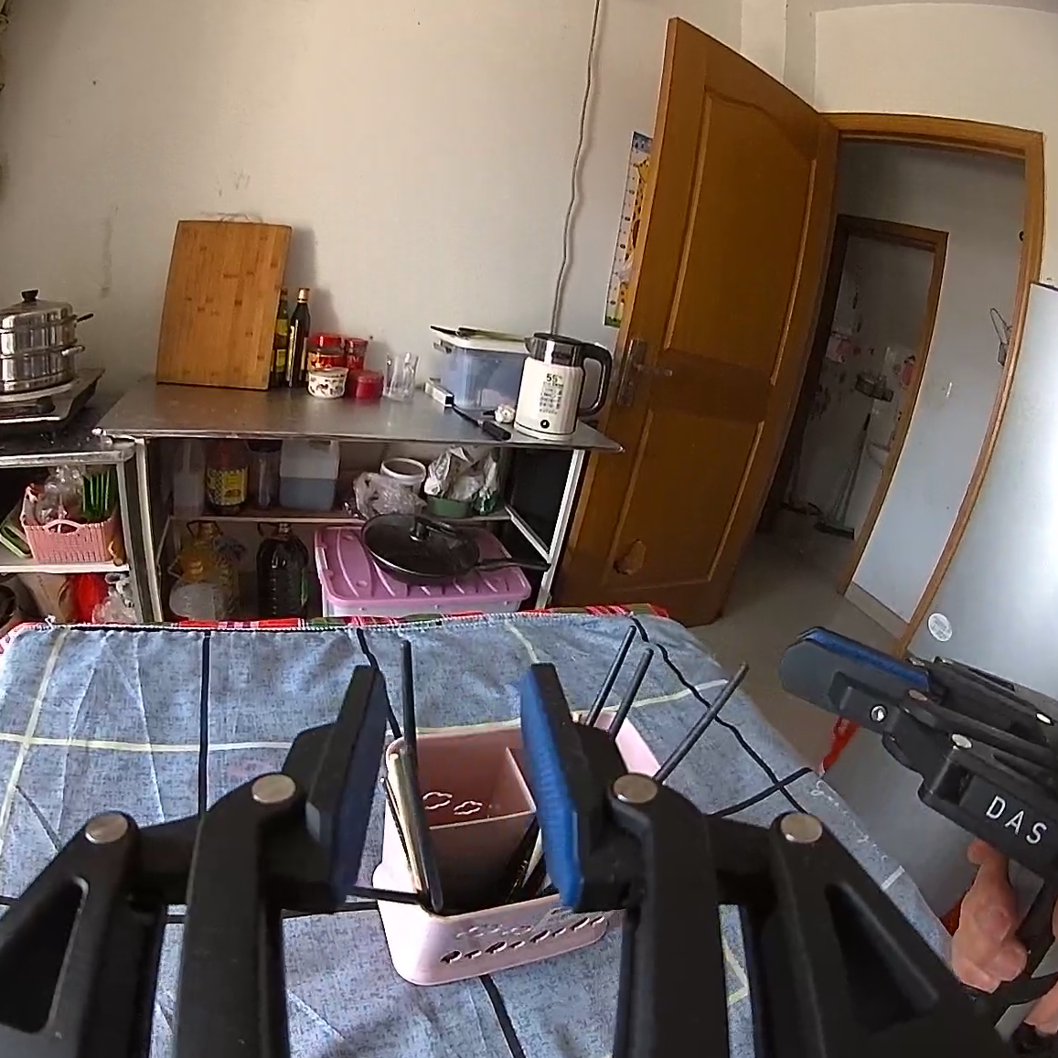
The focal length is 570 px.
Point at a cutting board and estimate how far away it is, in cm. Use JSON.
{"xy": [227, 268], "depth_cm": 124.5}
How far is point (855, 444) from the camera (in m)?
3.234
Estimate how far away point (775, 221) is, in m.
1.301
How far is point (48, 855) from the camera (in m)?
0.270
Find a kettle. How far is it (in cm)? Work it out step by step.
Pixel: (551, 384)
Opposite edges: (556, 437), (571, 338)
Span in pixels = √((571 - 556)² + (437 - 338)²) = 100 px
Real span ≈ 23.5 cm
Depth = focal length × real span / span in pixels = 570 × 23.5 / 100 = 133.9 cm
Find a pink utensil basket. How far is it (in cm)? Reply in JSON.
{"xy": [435, 949], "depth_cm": 24.6}
